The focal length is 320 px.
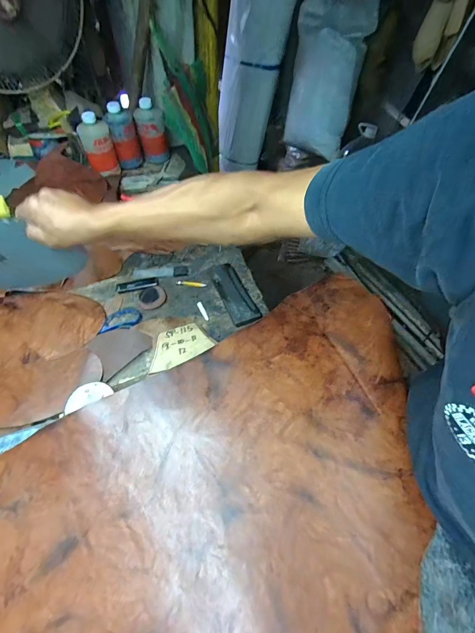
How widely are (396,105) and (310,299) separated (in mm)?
1466

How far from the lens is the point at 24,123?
0.868m

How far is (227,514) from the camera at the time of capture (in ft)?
1.366

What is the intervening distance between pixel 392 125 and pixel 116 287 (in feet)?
5.089

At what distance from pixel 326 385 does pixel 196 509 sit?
25.3 centimetres

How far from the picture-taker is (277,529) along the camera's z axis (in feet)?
1.331

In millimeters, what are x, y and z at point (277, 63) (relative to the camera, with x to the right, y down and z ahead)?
(204, -1273, 1594)

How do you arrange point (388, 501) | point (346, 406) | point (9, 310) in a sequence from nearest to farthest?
point (388, 501) → point (346, 406) → point (9, 310)

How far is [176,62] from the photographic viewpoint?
0.808m

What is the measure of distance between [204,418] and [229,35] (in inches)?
70.89

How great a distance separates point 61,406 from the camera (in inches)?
19.73

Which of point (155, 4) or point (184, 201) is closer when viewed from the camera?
point (184, 201)

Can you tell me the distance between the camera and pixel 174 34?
77.3cm

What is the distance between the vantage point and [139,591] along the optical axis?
1.244 feet

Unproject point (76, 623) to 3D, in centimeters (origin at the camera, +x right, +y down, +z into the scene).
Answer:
(-18.5, 35.3, 36.3)

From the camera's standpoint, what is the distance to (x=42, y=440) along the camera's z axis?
446 millimetres

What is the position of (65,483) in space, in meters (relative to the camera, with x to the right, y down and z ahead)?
(-0.236, 0.230, 0.434)

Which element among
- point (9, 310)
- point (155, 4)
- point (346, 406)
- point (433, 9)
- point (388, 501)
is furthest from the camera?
point (433, 9)

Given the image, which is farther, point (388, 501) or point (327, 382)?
point (327, 382)

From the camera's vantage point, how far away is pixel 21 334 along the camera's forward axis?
1.907ft

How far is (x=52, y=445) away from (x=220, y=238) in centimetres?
37.1

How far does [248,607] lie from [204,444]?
188 millimetres
